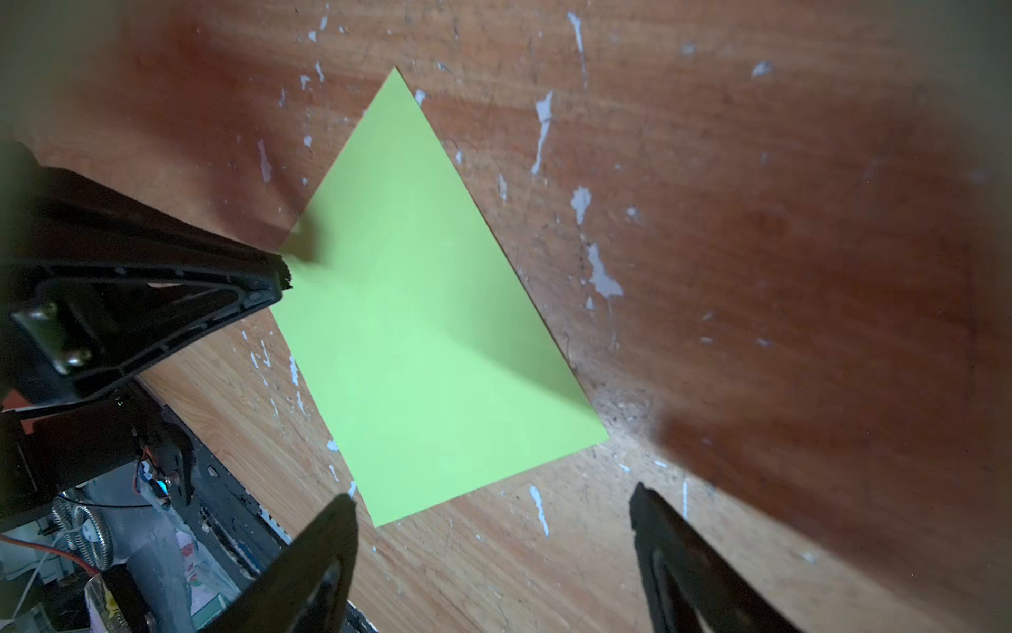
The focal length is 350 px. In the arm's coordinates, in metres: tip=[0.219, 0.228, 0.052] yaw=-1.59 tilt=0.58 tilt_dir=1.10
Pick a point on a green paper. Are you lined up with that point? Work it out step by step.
Green paper: at (448, 394)
Spot straight below the gripper: (553, 437)
Error right in the image ≈ -0.047 m
Error up in the image ≈ 0.005 m
Image right, in the arm's axes = (cos(yaw), sin(yaw)) = (cos(-1.59), sin(-1.59)) = (-0.019, -1.000)
Image up, in the arm's axes = (-sin(yaw), cos(yaw)) = (1.000, -0.019)
Move = error right × image right + error up × image up = -0.047 × (-0.019, -1.000) + 0.005 × (1.000, -0.019) = (0.006, 0.047) m
New position = tip + move = (0.219, 0.228) + (0.006, 0.047) = (0.225, 0.275) m
Length of the move = √(0.006² + 0.047²) = 0.047 m
Lined up (within 0.02 m)? 0.047 ≥ 0.02, so no
